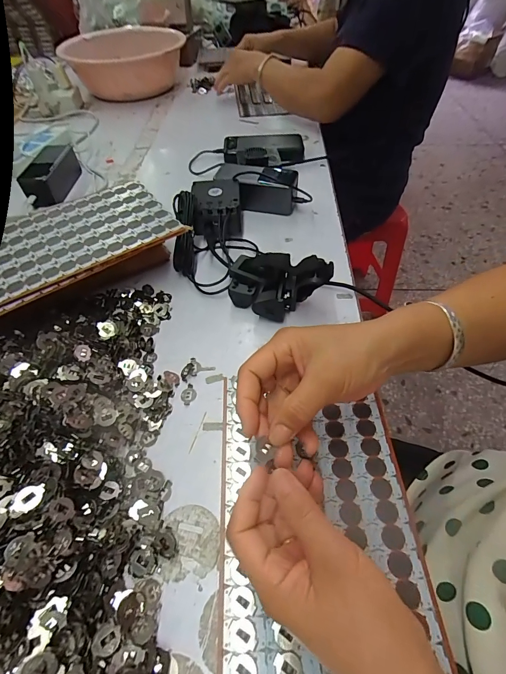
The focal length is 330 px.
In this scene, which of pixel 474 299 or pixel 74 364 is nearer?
pixel 474 299

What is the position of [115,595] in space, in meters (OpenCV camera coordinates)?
(-0.102, 0.192, 0.247)

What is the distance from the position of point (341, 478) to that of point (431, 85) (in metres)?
0.814

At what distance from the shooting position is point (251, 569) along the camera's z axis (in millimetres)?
200

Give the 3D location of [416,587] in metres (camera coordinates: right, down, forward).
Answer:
(0.121, 0.185, 0.247)

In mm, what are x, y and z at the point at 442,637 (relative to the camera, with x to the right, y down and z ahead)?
(130, 207, 229)

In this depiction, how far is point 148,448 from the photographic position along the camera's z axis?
319 mm

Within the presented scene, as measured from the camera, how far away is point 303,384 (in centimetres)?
23.9

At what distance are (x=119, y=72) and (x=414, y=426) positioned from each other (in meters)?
1.328

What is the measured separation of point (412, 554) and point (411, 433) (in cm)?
93.2

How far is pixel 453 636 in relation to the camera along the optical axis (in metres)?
0.250

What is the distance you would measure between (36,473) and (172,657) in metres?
0.168

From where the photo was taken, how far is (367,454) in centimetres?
30.6

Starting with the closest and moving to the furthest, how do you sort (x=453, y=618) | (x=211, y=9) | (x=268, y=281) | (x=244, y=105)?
(x=453, y=618)
(x=268, y=281)
(x=244, y=105)
(x=211, y=9)

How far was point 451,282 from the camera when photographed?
1.444m

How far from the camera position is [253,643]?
0.227 m

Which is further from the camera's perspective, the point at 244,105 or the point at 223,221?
the point at 244,105

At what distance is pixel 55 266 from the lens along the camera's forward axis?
368mm

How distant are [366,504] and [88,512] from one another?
0.755 ft

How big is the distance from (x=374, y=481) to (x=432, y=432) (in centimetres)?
93.6

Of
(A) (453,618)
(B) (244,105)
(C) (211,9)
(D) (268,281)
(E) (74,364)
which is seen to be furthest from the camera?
(C) (211,9)

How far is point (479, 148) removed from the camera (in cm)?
212.2

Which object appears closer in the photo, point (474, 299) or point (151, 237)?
point (474, 299)
